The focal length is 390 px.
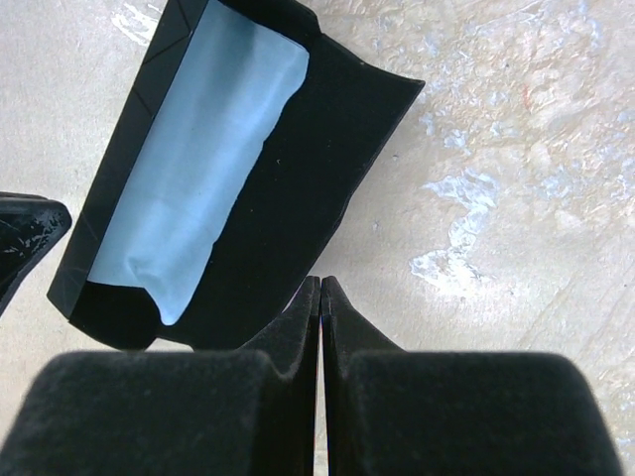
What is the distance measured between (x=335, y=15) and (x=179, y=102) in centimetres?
7.4

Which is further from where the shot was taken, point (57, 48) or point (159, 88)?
point (57, 48)

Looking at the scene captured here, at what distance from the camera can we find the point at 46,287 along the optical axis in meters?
0.205

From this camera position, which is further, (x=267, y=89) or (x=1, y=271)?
(x=267, y=89)

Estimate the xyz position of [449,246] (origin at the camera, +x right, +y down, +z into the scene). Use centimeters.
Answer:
(5.9, 0.1, 18.1)

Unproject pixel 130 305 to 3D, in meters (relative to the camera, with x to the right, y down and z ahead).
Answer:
(-0.094, 0.030, 0.188)

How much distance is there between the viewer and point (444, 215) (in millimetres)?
178

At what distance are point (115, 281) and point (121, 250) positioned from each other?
1.6 centimetres

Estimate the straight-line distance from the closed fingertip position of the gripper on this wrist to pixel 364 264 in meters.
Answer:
0.043

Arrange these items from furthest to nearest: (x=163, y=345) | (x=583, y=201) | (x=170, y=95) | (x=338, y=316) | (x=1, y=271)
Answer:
(x=163, y=345), (x=583, y=201), (x=170, y=95), (x=1, y=271), (x=338, y=316)

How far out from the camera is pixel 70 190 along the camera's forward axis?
0.624ft

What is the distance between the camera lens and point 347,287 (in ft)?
0.625

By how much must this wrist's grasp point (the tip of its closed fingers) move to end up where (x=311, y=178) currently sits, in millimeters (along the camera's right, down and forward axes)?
(-4, -43, 15)

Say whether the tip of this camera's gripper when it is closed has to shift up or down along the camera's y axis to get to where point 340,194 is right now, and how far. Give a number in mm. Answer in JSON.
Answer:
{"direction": "up", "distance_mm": 36}

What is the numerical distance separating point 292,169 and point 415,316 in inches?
3.65

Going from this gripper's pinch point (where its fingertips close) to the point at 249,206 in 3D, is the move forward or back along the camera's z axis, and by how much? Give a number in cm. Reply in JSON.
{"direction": "forward", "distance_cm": 2.6}

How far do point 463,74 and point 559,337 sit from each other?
0.132 meters

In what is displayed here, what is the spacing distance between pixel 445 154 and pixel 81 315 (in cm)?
17.8

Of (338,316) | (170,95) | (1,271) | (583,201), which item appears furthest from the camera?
(583,201)

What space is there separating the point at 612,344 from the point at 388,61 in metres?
0.170

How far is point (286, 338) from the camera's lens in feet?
0.285

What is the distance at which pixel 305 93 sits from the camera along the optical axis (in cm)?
16.1

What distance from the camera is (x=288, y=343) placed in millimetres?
84

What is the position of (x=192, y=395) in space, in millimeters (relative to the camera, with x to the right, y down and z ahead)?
(-11, 13, 32)

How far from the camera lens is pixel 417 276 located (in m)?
0.186

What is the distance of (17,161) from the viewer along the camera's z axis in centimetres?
18.9

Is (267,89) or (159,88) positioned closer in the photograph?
(159,88)
